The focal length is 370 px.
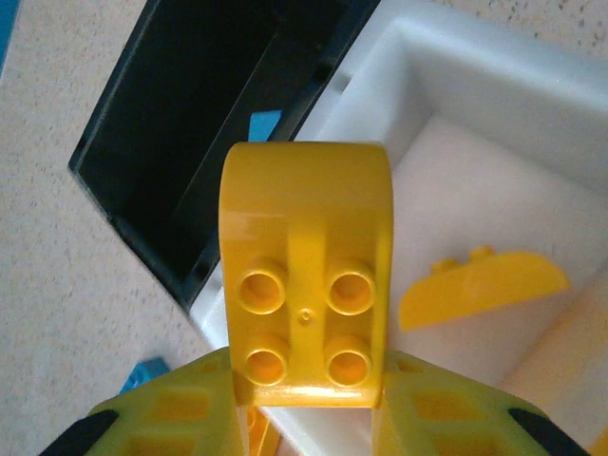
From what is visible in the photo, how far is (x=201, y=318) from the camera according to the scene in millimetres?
148

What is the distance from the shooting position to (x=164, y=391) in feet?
0.229

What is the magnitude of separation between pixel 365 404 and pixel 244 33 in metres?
0.209

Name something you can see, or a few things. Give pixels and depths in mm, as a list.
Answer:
- white bin (494,104): 132 mm

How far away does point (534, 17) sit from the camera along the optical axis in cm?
17.2

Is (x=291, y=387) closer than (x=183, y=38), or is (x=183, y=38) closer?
(x=291, y=387)

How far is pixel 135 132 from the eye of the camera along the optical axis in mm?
202

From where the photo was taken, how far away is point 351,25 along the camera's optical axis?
12.8 centimetres

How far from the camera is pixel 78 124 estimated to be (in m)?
0.343

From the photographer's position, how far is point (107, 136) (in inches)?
7.59

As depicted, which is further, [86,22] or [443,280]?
[86,22]

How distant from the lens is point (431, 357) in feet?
0.591

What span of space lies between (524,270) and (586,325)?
0.126 ft

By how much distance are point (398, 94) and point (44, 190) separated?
36.4 centimetres

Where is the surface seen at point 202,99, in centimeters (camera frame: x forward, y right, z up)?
(22.0, -6.1, 7.9)

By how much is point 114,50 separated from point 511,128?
332 mm

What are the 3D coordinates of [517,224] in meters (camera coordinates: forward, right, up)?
(0.168, 0.096, 0.003)

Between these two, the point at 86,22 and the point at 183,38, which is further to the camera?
the point at 86,22
